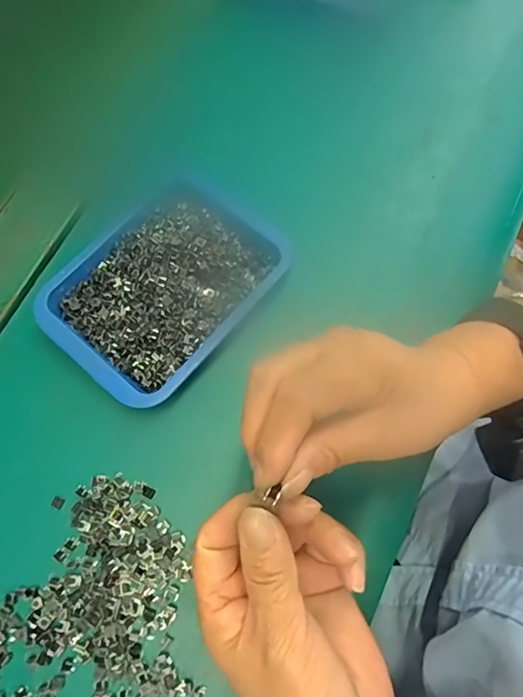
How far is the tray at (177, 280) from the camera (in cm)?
35.2
